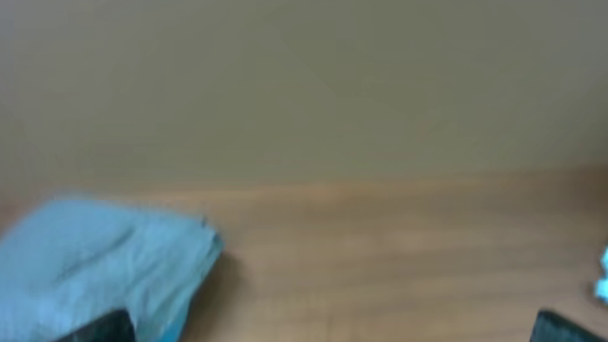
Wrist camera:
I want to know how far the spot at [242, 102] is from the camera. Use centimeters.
63.2 cm
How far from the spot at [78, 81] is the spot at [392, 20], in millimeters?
442 mm
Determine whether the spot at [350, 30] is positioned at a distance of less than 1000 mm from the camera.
yes
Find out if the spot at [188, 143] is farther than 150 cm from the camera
no
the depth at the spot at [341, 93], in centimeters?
63.6 cm
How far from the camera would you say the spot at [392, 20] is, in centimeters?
57.1 cm
